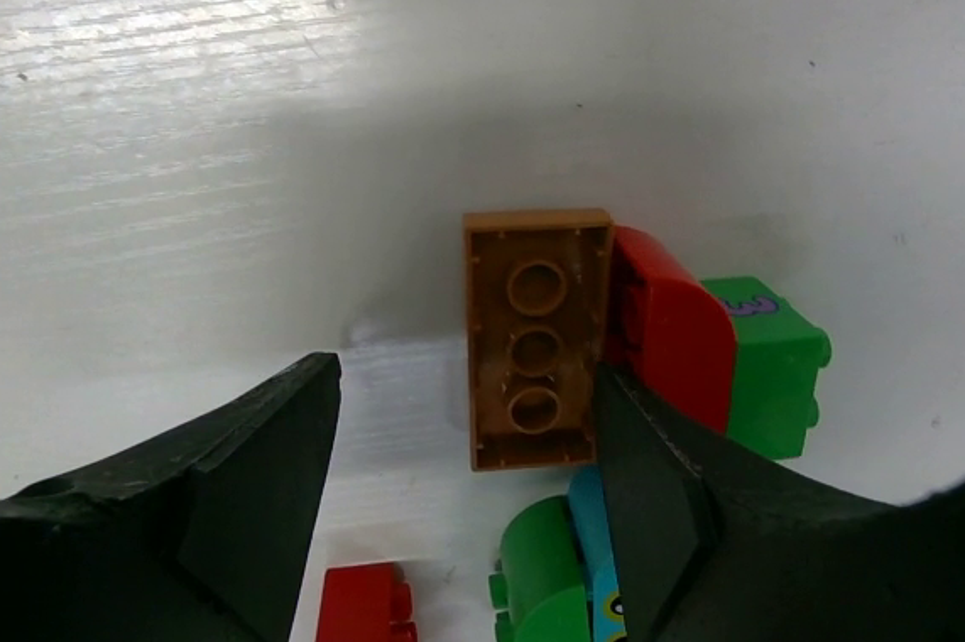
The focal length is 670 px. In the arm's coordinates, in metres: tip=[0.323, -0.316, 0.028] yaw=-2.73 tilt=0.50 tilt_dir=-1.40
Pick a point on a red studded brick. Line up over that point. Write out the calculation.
Red studded brick: pixel (369, 641)
Spot straight below the gripper: (459, 365)
Offset right in the picture ≈ -0.025 m
Offset up in the picture ≈ -0.072 m
Picture right, in the arm's axes = (cos(yaw), sin(yaw)) = (cos(-2.73), sin(-2.73)) = (-0.916, -0.400)
Picture up, in the arm's axes = (-sin(yaw), cos(yaw)) = (0.400, -0.916)
Move = offset right × picture right + offset up × picture up = -0.025 × (-0.916, -0.400) + (-0.072) × (0.400, -0.916) = (-0.006, 0.076) m
Target = tip + move = (0.323, -0.316) + (-0.006, 0.076) = (0.317, -0.240) m
Length of the move = √((-0.006)² + 0.076²) = 0.076 m
Lined up before moving (within 0.02 m)? 0.076 ≥ 0.02, so no
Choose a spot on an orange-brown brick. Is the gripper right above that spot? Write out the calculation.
Orange-brown brick: pixel (536, 338)
Spot straight below the gripper: (459, 365)
Offset right in the picture ≈ 0.018 m
Offset up in the picture ≈ 0.006 m
Picture right, in the arm's axes = (cos(yaw), sin(yaw)) = (cos(-2.73), sin(-2.73)) = (-0.916, -0.400)
Picture up, in the arm's axes = (-sin(yaw), cos(yaw)) = (0.400, -0.916)
Move = offset right × picture right + offset up × picture up = 0.018 × (-0.916, -0.400) + 0.006 × (0.400, -0.916) = (-0.014, -0.013) m
Target = tip + move = (0.323, -0.316) + (-0.014, -0.013) = (0.309, -0.329) m
Length of the move = √((-0.014)² + (-0.013)²) = 0.019 m
Lined up (within 0.02 m)? 0.019 < 0.02, so yes
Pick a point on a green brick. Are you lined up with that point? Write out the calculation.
Green brick: pixel (768, 364)
Spot straight below the gripper: (459, 365)
Offset right in the picture ≈ 0.062 m
Offset up in the picture ≈ 0.008 m
Picture right, in the arm's axes = (cos(yaw), sin(yaw)) = (cos(-2.73), sin(-2.73)) = (-0.916, -0.400)
Picture up, in the arm's axes = (-sin(yaw), cos(yaw)) = (0.400, -0.916)
Move = offset right × picture right + offset up × picture up = 0.062 × (-0.916, -0.400) + 0.008 × (0.400, -0.916) = (-0.054, -0.032) m
Target = tip + move = (0.323, -0.316) + (-0.054, -0.032) = (0.269, -0.348) m
Length of the move = √((-0.054)² + (-0.032)²) = 0.063 m
Lined up (within 0.02 m)? 0.063 ≥ 0.02, so no
